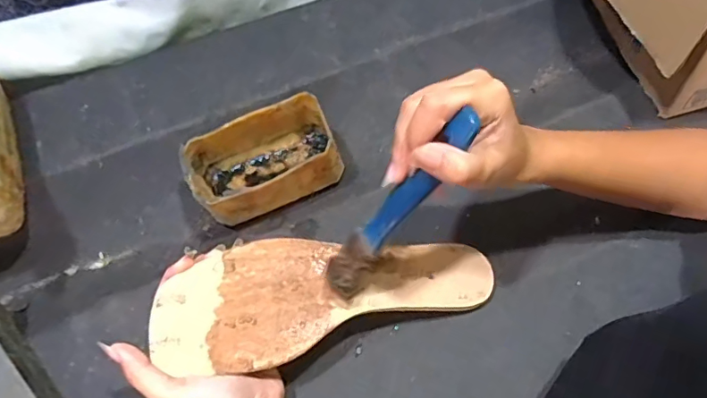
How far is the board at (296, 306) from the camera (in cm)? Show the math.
Endpoints: (148, 333), (491, 264)
True span: about 25.6 cm
Span in pixels = sqrt((491 - 148)^2 + (333 - 264)^2) = 350 px
Focal length: about 510 px
Depth = focal length * true span / span in pixels = 510 * 25.6 / 350 = 37.3 cm
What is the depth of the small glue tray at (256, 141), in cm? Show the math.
Endpoints: (191, 193), (331, 131)
True span: about 13.8 cm
Span in pixels = sqrt((331 - 191)^2 + (193 - 131)^2) = 153 px
Depth = focal length * true span / span in pixels = 510 * 13.8 / 153 = 46.0 cm
